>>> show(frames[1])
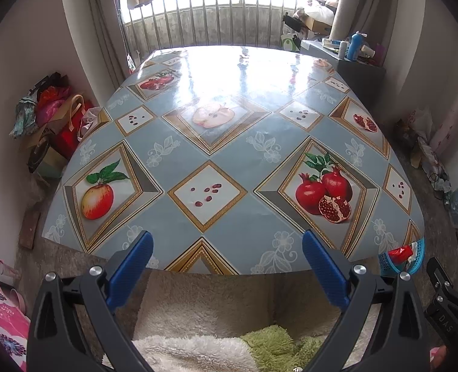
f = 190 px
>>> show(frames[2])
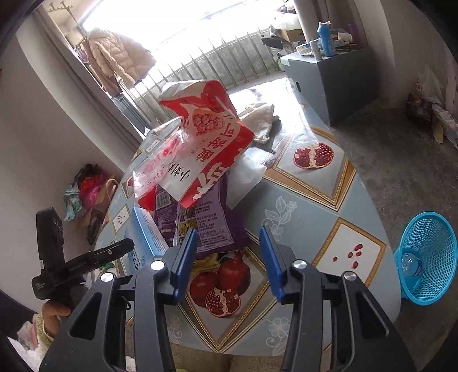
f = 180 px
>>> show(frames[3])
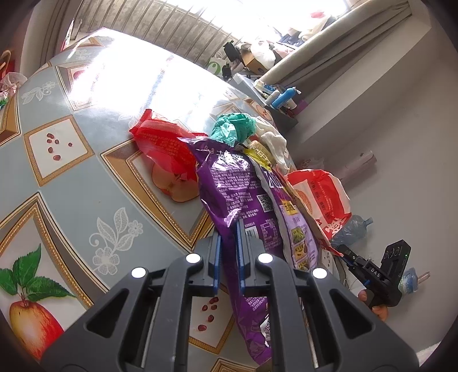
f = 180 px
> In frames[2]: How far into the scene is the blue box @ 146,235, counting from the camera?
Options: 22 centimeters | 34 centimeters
22 centimeters
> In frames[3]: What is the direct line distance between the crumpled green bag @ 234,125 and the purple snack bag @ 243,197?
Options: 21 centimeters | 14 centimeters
14 centimeters
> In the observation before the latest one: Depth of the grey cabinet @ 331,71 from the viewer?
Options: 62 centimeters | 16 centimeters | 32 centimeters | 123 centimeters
62 centimeters
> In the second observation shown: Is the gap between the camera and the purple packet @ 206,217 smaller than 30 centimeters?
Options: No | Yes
Yes
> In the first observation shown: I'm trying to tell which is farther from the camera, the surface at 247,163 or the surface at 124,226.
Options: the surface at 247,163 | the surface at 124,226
the surface at 247,163
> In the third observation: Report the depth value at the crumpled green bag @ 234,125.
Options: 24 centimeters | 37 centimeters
24 centimeters
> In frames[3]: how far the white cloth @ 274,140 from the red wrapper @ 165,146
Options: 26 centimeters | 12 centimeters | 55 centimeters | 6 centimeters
26 centimeters
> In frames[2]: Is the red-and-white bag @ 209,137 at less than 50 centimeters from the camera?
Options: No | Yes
Yes
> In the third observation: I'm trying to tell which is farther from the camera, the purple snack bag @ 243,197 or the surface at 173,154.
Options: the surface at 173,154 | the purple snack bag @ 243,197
the surface at 173,154
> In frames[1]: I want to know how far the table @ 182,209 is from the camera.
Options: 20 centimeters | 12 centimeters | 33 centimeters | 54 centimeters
20 centimeters
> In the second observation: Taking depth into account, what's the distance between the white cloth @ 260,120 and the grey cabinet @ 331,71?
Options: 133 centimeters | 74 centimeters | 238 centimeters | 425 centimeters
74 centimeters
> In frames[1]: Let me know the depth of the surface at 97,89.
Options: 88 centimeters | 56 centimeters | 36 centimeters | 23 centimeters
88 centimeters
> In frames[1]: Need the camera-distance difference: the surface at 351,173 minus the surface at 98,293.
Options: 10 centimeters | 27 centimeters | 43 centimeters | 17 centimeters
17 centimeters
